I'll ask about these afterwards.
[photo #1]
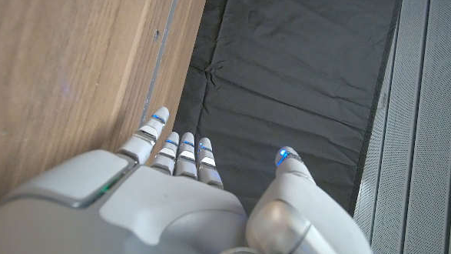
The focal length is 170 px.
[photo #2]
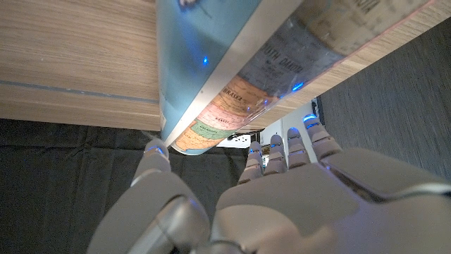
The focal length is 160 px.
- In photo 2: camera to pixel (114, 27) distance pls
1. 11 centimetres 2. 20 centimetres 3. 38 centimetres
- 2
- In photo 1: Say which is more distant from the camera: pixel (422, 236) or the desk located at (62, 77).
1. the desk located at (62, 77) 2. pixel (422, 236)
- 2
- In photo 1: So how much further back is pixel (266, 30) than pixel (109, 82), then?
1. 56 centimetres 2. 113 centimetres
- 1
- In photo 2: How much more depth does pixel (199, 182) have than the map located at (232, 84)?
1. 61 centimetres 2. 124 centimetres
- 1
